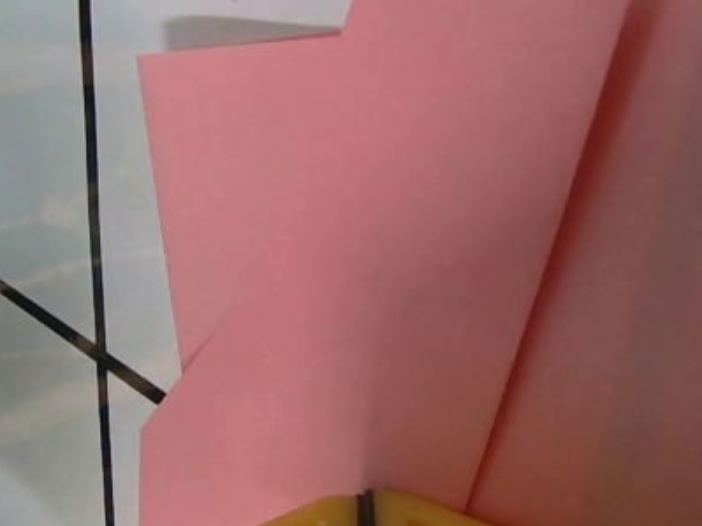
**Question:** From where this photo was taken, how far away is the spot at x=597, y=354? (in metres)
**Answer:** About 0.068 m.

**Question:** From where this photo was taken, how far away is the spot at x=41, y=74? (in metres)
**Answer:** About 0.131 m.

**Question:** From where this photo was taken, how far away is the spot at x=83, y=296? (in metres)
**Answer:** About 0.138 m.

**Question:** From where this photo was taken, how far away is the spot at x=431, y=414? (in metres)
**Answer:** About 0.083 m.

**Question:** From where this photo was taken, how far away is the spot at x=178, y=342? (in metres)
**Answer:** About 0.117 m.

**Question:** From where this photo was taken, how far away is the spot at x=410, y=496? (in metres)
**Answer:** About 0.086 m.

